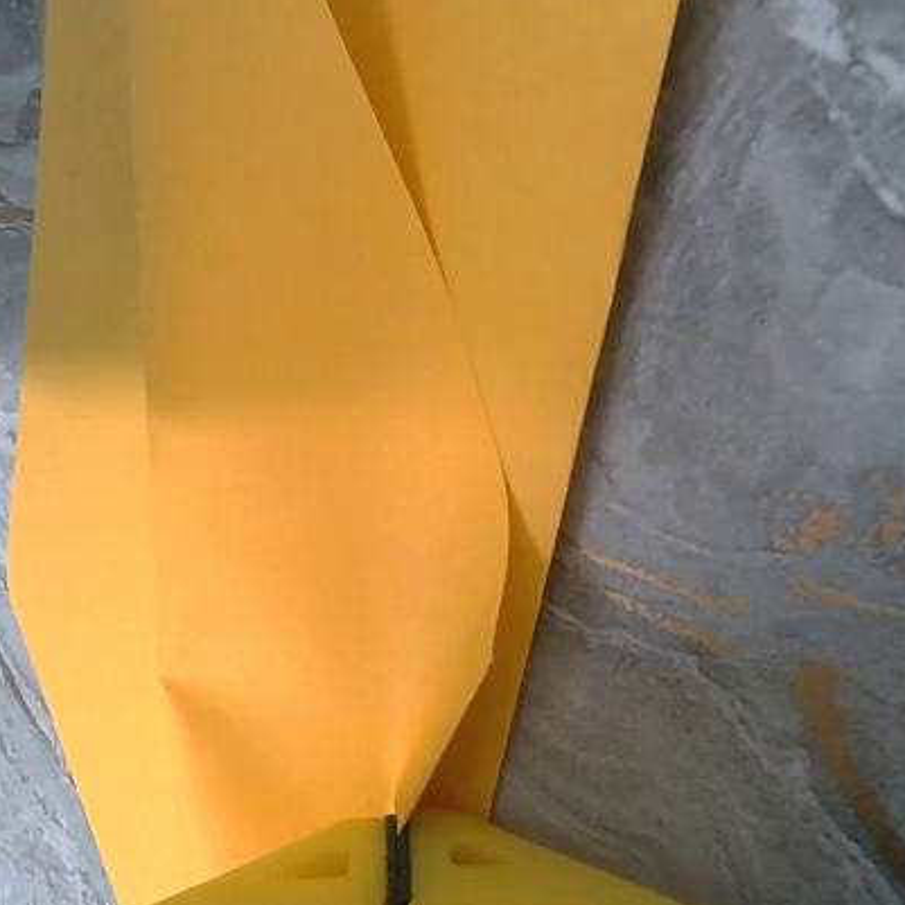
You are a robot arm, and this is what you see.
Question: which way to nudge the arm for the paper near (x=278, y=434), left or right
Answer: Left, that's it.

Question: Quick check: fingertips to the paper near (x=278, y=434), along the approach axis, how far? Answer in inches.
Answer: Looks like 0.9 in.

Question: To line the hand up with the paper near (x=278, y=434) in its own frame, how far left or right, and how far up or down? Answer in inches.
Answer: It's 0.5 in to the left and 1.6 in up.

